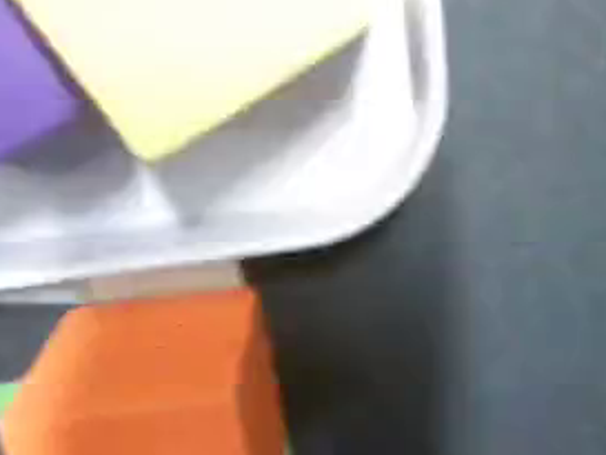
I'm trying to tell which is farther from the camera, the spot at pixel <471, 180> or the spot at pixel <214, 416>. Answer: That's the spot at pixel <471, 180>.
I'm trying to tell which is farther from the camera, the spot at pixel <513, 176> or the spot at pixel <43, 105>. Answer: That's the spot at pixel <513, 176>.
What's the distance between the spot at pixel <513, 176> and the spot at pixel <214, 416>? Answer: Roughly 3.1 inches.
what is distance between the spot at pixel <43, 105> and the spot at pixel <471, 180> Answer: They're about 3.4 inches apart.
